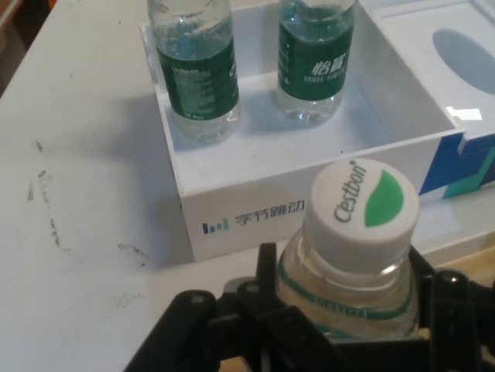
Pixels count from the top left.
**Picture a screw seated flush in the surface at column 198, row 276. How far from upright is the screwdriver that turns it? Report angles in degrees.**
0

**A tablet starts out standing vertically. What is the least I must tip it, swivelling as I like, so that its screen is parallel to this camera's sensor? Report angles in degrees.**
51

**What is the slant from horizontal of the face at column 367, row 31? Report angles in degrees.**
88

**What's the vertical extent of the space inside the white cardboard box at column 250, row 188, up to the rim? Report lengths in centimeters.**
8

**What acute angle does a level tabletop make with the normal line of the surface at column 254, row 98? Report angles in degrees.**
89

